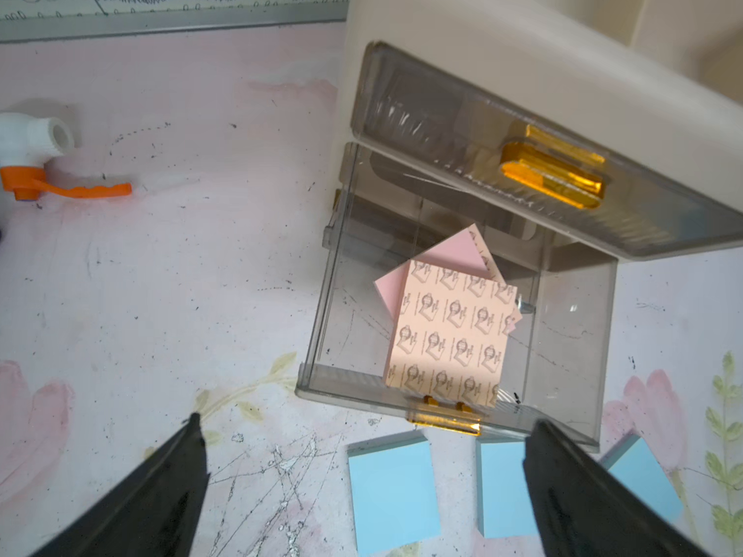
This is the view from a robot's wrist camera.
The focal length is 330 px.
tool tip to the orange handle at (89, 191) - 328 mm
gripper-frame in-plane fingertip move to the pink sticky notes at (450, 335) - right: 55 mm / down: 57 mm
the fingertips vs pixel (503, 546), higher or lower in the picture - higher
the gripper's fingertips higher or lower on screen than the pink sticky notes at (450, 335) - lower
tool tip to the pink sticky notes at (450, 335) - 137 mm
